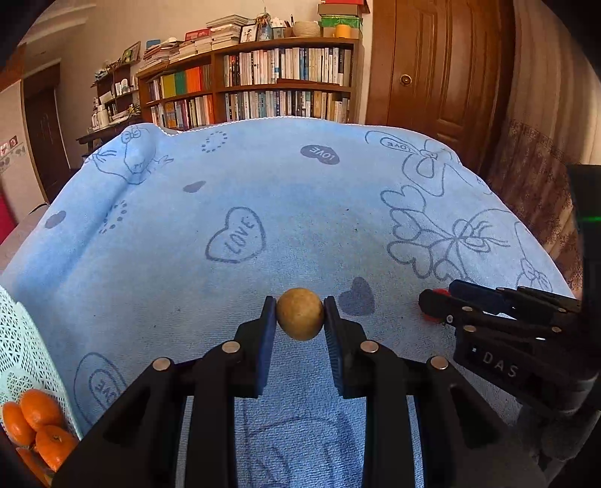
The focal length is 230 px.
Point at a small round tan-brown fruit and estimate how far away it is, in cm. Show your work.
Location: (299, 314)
Edges: (300, 287), (300, 341)
Size in the image = 341 − 287 = 54 px
True size ≈ 2.7 cm
Distance from the camera = focal length × true size ÷ size in the image = 230 × 2.7 ÷ 54 = 11.5 cm
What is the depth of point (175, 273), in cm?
18.3
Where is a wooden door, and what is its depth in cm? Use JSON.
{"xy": [440, 75], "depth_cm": 82.4}
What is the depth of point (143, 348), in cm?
13.0
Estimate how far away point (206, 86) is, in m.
1.164
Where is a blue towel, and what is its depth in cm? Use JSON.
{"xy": [263, 195], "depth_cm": 27.3}
